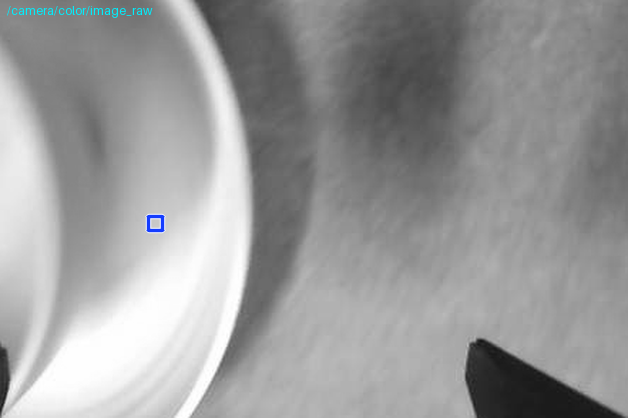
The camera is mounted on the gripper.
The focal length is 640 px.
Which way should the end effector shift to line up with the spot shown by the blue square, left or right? left
